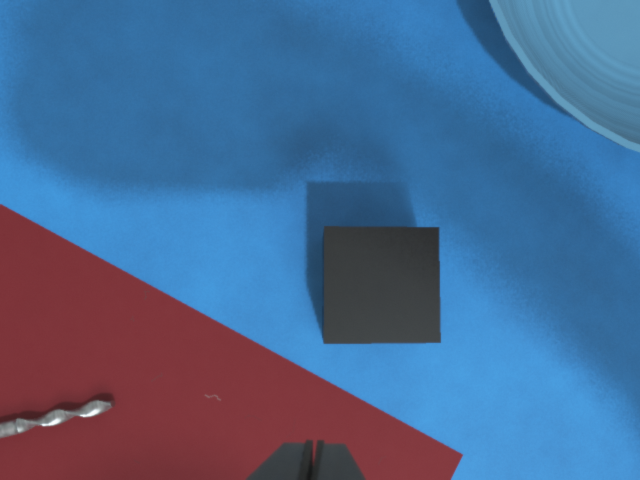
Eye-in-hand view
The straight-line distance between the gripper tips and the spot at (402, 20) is 21.8 centimeters.
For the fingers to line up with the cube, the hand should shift 1.4 centimeters right.
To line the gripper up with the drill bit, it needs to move 12.8 centimeters left.
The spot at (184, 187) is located 17.5 centimeters from the end effector's fingertips.
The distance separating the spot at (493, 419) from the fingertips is 16.6 centimeters.
